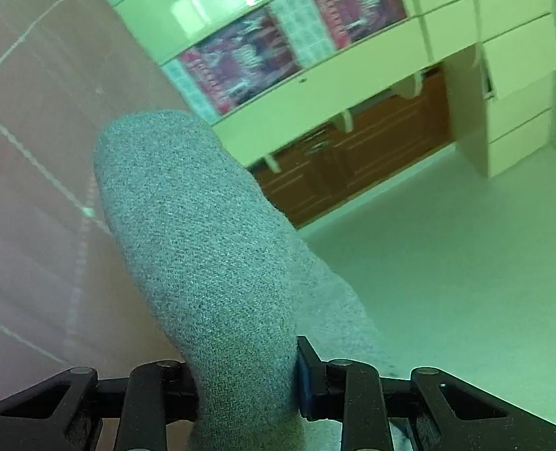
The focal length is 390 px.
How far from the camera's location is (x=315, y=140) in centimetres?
261.2

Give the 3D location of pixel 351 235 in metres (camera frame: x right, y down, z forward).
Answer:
(0.592, 0.075, 3.151)

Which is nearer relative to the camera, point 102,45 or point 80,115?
point 80,115

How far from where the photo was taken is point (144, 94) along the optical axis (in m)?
0.646

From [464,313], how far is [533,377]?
66.7 centimetres

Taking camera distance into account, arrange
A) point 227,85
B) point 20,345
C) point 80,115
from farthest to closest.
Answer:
point 227,85, point 80,115, point 20,345

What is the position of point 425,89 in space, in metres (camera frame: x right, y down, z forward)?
(1.073, -0.993, 2.611)

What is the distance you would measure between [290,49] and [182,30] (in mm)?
495

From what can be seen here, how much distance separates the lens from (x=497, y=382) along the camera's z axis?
2060 mm

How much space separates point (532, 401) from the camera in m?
1.888

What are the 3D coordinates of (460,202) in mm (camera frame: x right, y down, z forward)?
(1440, -198, 2888)

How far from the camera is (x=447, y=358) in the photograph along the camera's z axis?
229.8 centimetres

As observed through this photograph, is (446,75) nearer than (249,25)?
No

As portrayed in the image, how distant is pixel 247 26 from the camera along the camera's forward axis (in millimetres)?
1531

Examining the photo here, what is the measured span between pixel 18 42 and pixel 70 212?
18.3cm

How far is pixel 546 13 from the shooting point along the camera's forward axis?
1.867 metres

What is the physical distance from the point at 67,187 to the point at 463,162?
10.936 feet

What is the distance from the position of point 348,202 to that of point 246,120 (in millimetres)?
1553

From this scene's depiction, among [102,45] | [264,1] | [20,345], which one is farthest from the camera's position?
[264,1]

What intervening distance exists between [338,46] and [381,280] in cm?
172.1

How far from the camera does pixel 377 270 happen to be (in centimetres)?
288.2

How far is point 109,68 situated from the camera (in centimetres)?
51.7

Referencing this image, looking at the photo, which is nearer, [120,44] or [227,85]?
[120,44]
